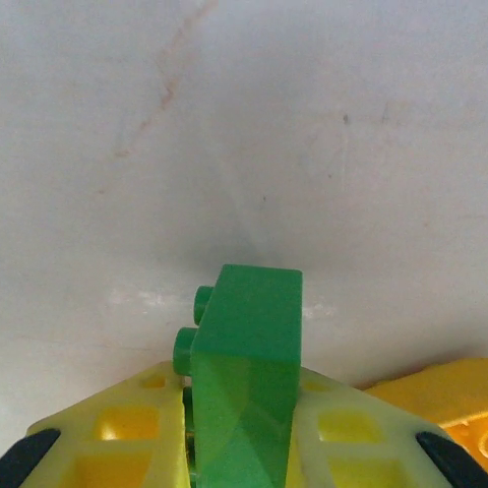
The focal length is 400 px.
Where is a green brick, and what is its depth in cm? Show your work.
Location: (246, 376)
Edges: (187, 375), (299, 379)
Apparent span = sqrt((299 - 187)^2 + (379 - 375)^2) = 112 px
True span ≈ 1.9 cm
Depth = focal length * true span / apparent span = 400 * 1.9 / 112 = 6.8 cm
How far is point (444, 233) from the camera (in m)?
0.106
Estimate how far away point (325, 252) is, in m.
0.110
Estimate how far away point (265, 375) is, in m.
0.067
